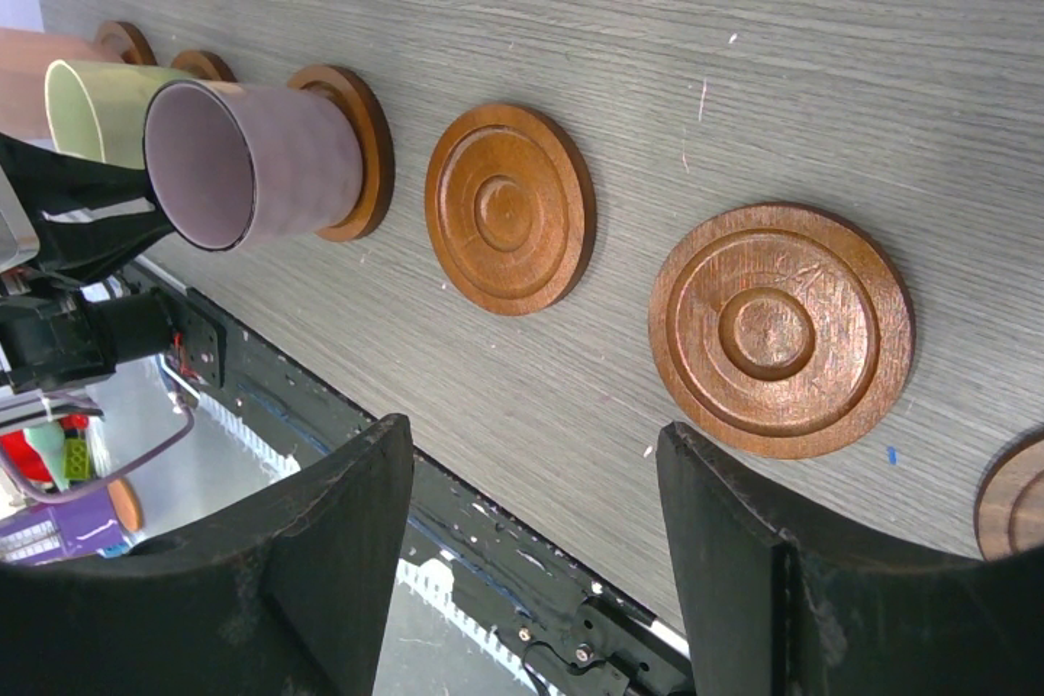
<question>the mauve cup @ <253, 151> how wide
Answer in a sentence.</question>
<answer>For the mauve cup @ <253, 151>, the width is 11.7 cm.</answer>
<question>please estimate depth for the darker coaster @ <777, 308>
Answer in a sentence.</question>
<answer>The distance from the camera to the darker coaster @ <777, 308> is 26.0 cm.</answer>
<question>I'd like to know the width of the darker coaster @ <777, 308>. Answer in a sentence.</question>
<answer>In reality, the darker coaster @ <777, 308> is 10.7 cm wide.</answer>
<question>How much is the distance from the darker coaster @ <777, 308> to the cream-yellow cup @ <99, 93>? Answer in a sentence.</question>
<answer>The darker coaster @ <777, 308> and the cream-yellow cup @ <99, 93> sit about 43.2 cm from each other.</answer>
